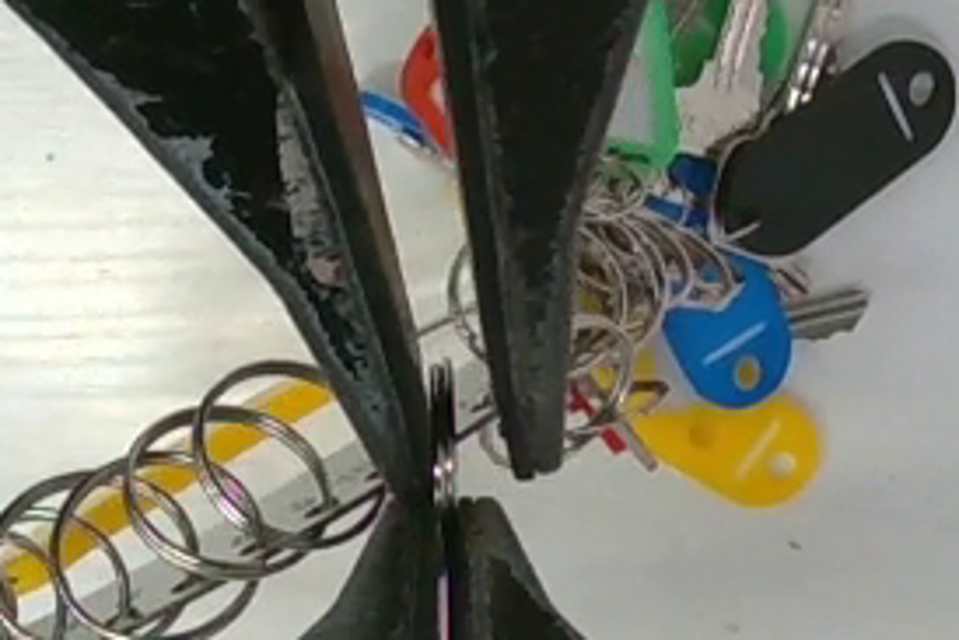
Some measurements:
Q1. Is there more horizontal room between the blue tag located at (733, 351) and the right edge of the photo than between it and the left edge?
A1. No.

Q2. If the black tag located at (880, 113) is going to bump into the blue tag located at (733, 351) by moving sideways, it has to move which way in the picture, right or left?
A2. Left.

